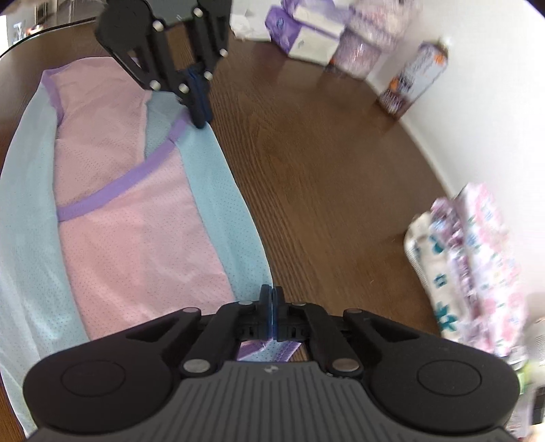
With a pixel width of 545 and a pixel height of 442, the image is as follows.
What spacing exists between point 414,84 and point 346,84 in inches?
5.25

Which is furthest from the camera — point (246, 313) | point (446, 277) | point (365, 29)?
point (365, 29)

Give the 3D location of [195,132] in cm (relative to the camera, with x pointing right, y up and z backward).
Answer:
(-7.3, 9.3, -22.1)

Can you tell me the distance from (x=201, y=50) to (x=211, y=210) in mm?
144

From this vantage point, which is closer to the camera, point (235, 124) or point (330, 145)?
point (235, 124)

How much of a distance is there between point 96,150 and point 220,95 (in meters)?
0.162

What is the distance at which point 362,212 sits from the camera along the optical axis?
26.4 centimetres

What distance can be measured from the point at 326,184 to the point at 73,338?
263mm

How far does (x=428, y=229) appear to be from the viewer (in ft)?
0.751

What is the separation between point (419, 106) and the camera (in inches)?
16.07

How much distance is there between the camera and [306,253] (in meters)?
0.215

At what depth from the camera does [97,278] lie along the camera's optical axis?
0.140 m

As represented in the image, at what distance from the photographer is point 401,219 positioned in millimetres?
286

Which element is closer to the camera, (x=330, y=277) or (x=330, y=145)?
(x=330, y=277)

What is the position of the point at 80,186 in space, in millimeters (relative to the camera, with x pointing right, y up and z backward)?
(-155, 35, -161)

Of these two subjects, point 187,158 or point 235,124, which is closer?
point 187,158

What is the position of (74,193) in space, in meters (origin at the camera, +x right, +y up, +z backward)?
(-0.158, 0.029, -0.157)

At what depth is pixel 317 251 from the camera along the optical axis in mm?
220

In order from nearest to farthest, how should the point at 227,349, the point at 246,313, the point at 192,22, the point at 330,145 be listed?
1. the point at 227,349
2. the point at 246,313
3. the point at 192,22
4. the point at 330,145

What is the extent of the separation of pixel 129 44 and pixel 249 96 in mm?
183

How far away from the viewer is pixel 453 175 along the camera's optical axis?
0.384 metres

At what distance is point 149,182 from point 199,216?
2.00 inches

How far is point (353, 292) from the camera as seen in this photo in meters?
0.214
